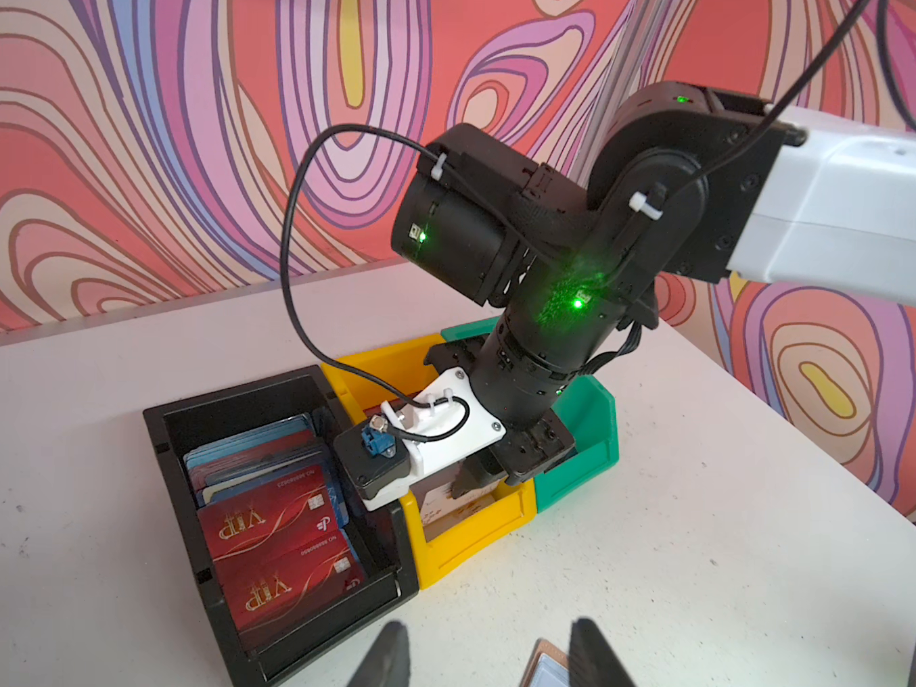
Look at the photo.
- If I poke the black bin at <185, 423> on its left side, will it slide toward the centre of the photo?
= yes
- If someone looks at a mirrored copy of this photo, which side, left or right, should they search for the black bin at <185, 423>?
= right
